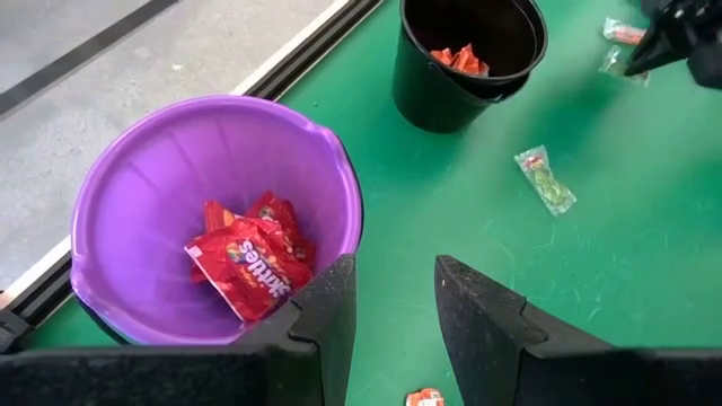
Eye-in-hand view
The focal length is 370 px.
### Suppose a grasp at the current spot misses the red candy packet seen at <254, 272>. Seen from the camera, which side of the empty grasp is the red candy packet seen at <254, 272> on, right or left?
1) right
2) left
2

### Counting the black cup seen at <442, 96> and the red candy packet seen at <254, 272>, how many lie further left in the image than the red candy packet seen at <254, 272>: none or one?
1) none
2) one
1

